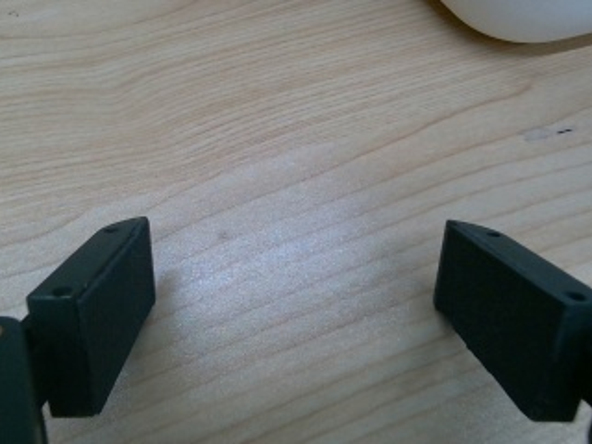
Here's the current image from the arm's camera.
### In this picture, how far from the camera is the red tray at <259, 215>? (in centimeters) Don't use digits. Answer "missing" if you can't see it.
missing

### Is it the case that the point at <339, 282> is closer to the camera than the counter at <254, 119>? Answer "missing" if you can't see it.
yes

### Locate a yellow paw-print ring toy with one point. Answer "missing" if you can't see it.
missing

